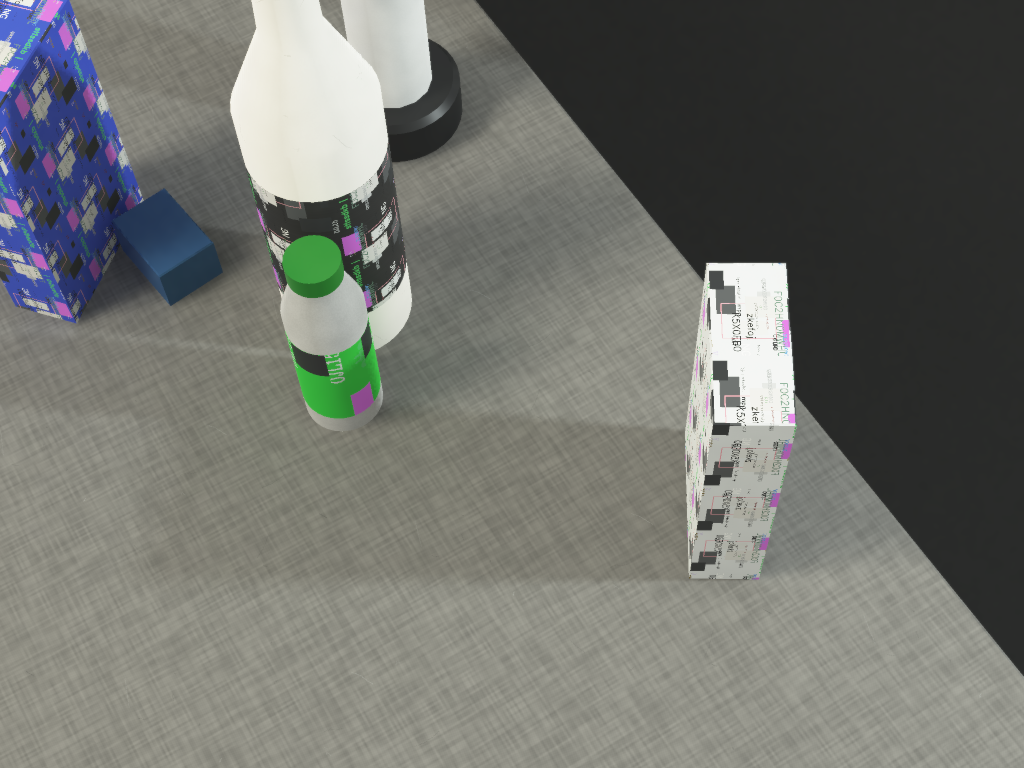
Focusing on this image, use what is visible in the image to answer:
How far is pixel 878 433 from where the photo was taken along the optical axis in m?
1.782

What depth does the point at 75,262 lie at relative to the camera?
3.119ft

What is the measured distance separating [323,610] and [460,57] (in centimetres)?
39.7

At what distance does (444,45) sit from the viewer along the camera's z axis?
1.078 metres

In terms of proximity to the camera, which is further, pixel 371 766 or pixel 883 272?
pixel 883 272

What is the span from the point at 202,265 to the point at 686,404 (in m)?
0.299

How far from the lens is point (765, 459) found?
75.7cm

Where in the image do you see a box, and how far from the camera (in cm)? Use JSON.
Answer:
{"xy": [738, 418], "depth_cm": 73.1}

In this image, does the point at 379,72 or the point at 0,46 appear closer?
the point at 0,46

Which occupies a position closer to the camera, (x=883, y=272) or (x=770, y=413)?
(x=770, y=413)

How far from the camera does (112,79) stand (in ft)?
3.515

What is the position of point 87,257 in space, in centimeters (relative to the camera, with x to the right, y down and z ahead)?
(-25.2, -7.5, 96.4)

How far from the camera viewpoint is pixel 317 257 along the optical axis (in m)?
0.823

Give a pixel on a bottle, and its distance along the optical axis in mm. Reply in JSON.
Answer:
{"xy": [329, 336], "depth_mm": 846}

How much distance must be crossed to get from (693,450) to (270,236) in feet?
0.833

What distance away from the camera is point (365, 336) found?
2.854ft

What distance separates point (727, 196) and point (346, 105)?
1.214 meters

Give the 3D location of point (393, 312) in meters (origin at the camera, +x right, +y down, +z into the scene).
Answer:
(-0.069, -0.041, 0.942)

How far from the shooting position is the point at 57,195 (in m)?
0.909
